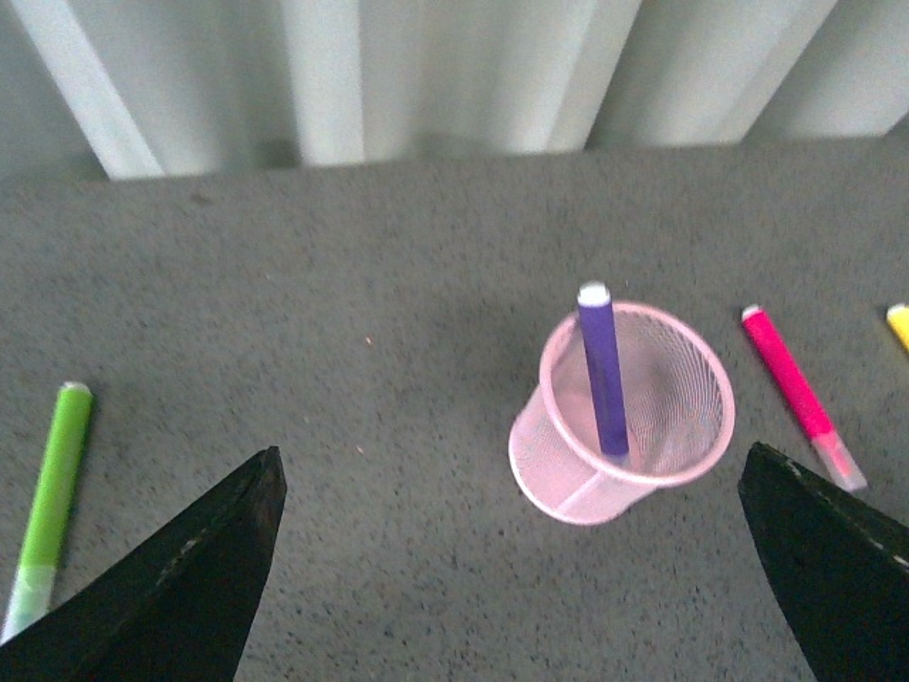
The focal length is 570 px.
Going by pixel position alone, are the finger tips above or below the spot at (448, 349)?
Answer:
Below.
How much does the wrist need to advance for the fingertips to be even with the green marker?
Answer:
121 millimeters.
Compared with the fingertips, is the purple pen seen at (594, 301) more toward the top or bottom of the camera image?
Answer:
Top.
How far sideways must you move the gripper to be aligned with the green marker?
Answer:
Left: 213 millimeters.
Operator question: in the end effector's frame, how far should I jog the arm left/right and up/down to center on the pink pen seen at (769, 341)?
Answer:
Right: 214 millimeters, down: 125 millimeters.
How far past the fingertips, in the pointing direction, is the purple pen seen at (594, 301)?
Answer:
153 millimeters.
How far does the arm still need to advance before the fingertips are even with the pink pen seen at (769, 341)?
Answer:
270 millimeters.
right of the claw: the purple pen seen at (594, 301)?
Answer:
Yes.
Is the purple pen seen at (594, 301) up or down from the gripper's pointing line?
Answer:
Down.
